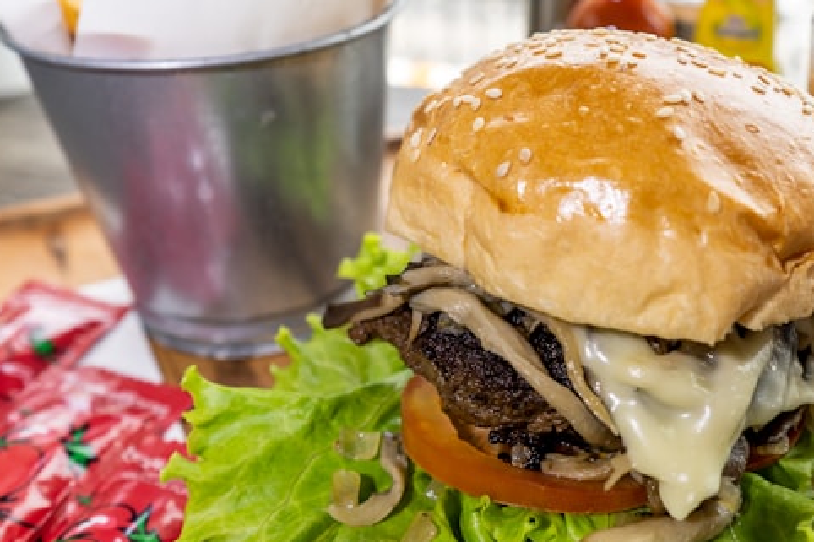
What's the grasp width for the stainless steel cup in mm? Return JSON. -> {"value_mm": 83}
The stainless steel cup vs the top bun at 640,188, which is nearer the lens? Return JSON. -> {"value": "top bun"}
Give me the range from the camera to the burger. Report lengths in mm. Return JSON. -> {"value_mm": 225}
